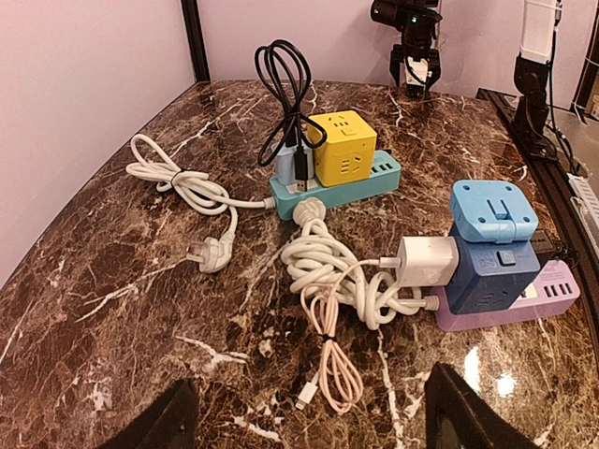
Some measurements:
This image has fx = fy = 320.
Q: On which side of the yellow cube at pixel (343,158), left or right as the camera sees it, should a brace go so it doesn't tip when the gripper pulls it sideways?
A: left
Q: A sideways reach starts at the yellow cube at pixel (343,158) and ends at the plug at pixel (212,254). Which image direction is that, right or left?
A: left
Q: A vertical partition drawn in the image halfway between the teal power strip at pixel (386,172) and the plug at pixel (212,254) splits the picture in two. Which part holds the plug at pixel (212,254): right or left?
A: left
